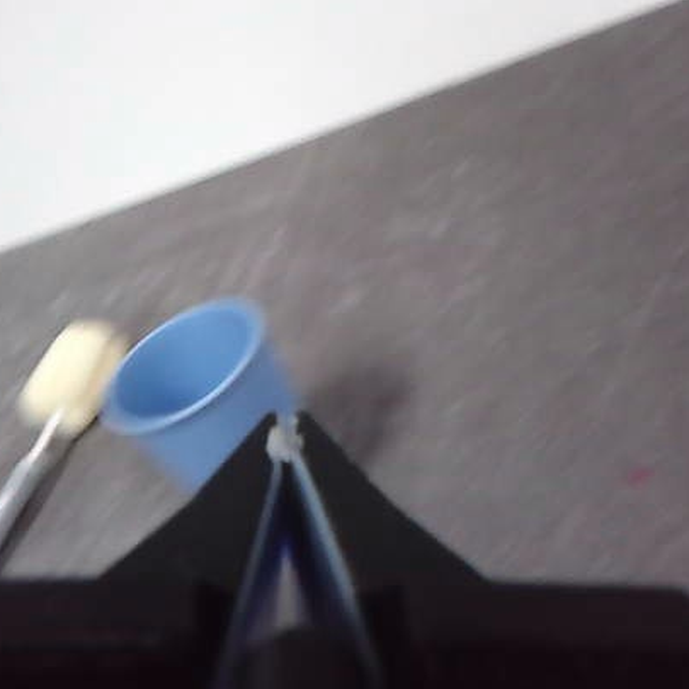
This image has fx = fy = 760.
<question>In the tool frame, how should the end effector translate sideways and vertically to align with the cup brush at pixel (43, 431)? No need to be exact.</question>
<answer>Move 0.16 metres to the left and 0.21 metres down.</answer>
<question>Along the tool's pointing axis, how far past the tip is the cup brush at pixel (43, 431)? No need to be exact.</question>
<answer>About 0.33 metres.</answer>
